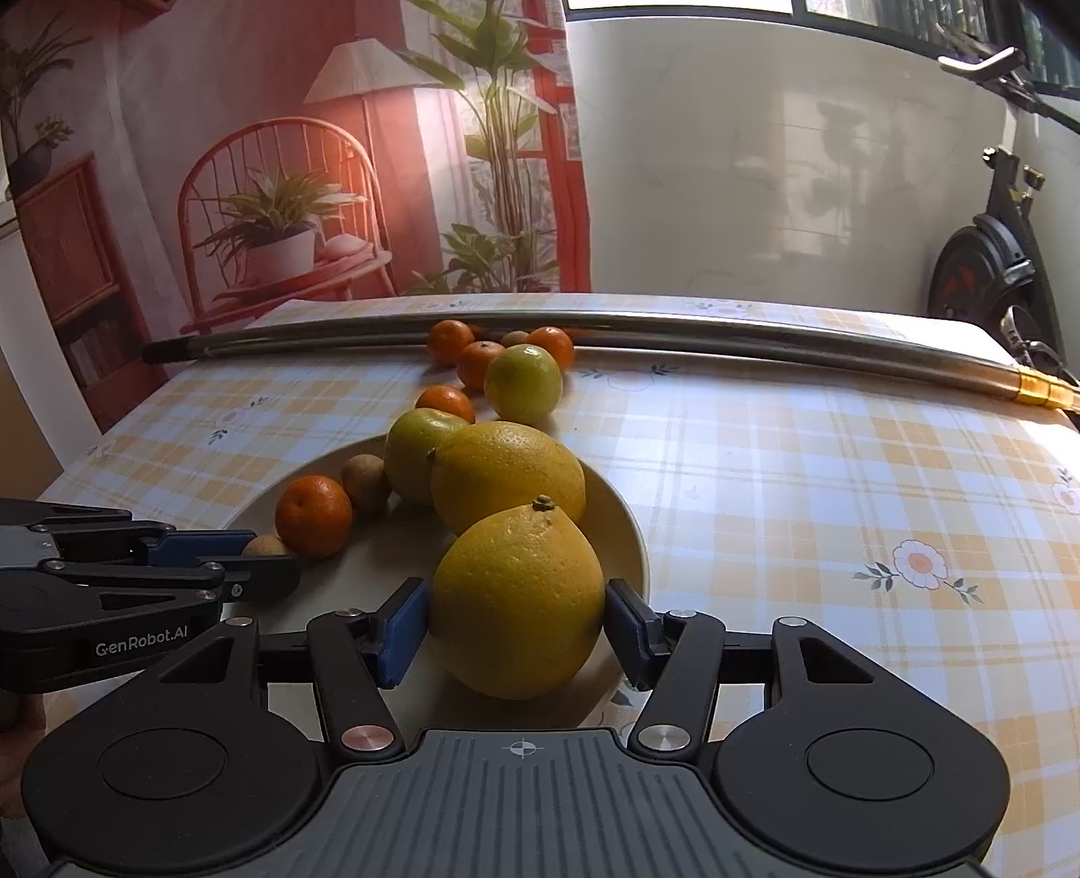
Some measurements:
Question: Using top-left origin pixel coordinates, which of the green fruit at pixel (523, 385) or the yellow lemon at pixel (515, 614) has the minimum vertical coordinate?
Answer: the green fruit

Question: Scanning the photo bottom row first and moving up, which gets encountered earlier, the green fruit at pixel (523, 385) or the yellow lemon?
Answer: the yellow lemon

Question: With equal real widths, which would appear wider in the image: the yellow lemon or the green fruit at pixel (523, 385)?
Answer: the yellow lemon

Question: Were both items moved onto the same ray from the camera without changing their distances, which would be the occluded one, the yellow lemon or the green fruit at pixel (523, 385)?
Answer: the green fruit

